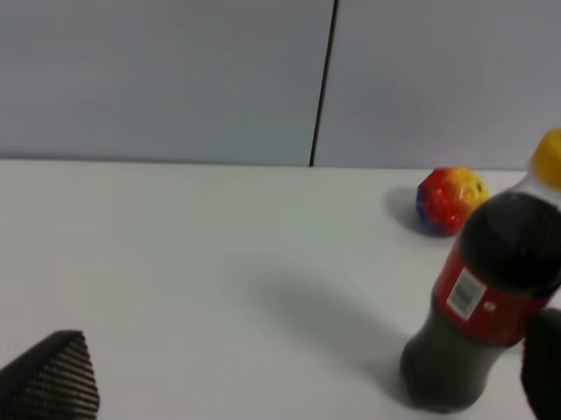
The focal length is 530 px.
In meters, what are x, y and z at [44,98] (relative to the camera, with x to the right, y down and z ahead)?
(-0.227, -0.105, 0.518)

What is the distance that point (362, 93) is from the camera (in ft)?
1.721

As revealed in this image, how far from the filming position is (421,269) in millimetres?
488

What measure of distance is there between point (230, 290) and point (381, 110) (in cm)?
24.0

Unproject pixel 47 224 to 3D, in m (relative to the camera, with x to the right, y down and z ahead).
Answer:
(-0.206, 0.015, 0.477)

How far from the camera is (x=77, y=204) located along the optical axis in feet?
1.639

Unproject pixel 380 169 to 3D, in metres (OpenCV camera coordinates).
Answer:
(0.112, -0.042, 0.593)

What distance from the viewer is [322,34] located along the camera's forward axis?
0.477m

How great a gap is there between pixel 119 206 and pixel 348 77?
24.9cm

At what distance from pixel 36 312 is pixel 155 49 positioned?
245 mm

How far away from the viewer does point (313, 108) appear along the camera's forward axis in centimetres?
53.4

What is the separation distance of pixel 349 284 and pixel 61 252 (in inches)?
9.70

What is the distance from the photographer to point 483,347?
32.2 centimetres

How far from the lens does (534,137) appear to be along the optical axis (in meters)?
0.580

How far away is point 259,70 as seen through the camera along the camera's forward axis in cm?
50.2

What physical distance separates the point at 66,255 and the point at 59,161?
0.132m

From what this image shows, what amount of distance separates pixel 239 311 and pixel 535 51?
1.194 feet

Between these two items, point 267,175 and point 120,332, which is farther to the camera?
point 267,175

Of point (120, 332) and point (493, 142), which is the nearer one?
point (120, 332)

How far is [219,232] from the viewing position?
49.3 cm
